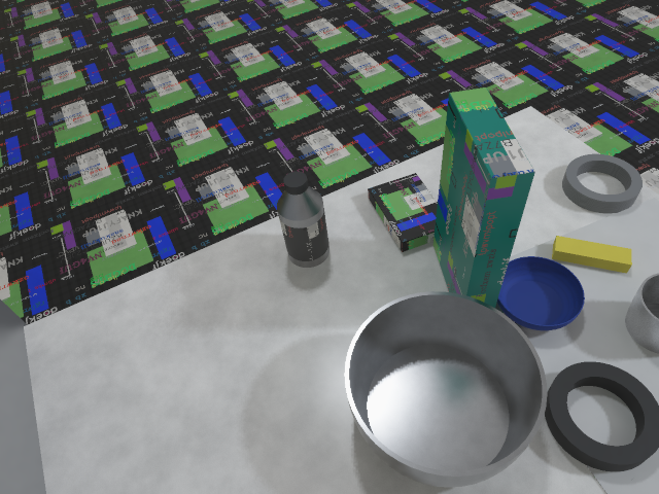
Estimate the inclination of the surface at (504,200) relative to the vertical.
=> Approx. 0°.
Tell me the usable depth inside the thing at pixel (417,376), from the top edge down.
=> Approx. 9 cm.
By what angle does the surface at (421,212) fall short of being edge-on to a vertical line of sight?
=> Approx. 90°.
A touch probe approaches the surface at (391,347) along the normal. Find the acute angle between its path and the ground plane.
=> Approx. 21°.
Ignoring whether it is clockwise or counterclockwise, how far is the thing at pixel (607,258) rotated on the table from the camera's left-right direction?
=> Approx. 19°.
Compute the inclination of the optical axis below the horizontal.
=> Approx. 50°.
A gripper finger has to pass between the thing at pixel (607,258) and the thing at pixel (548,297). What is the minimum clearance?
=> Approx. 3 cm.
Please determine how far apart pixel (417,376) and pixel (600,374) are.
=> Approx. 20 cm.
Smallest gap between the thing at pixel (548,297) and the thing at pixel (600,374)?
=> Approx. 5 cm.
